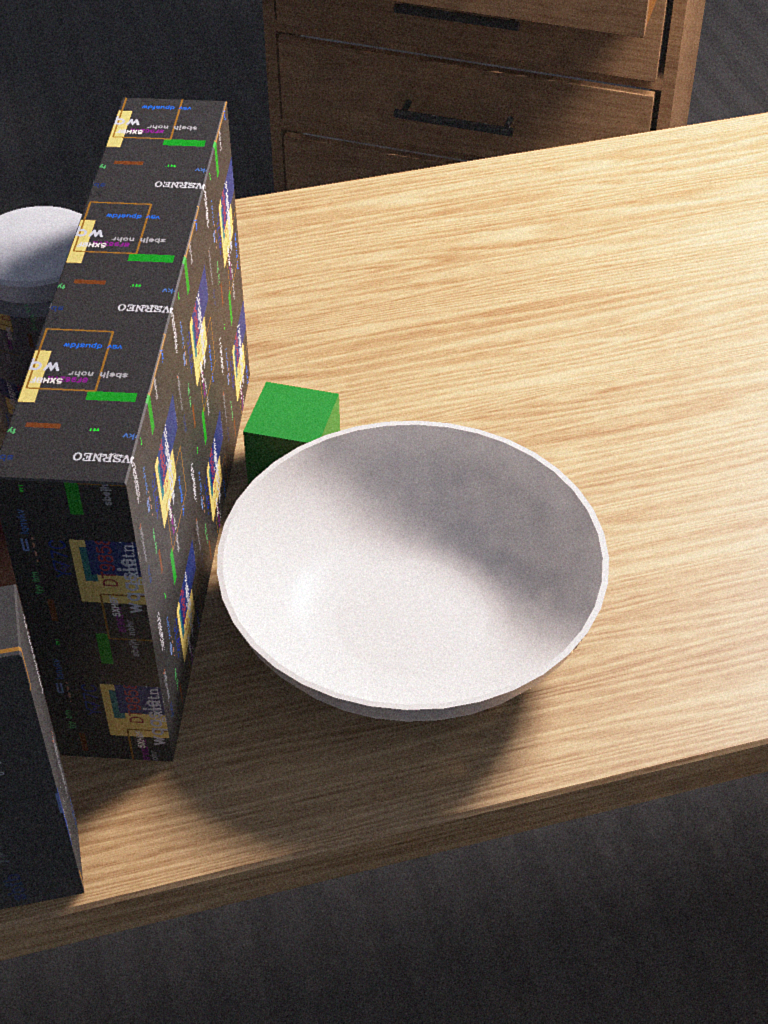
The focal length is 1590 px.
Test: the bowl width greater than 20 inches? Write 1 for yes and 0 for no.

0

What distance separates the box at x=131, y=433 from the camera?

The depth is 25.9 inches.

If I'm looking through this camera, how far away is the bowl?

Around 33.7 inches.

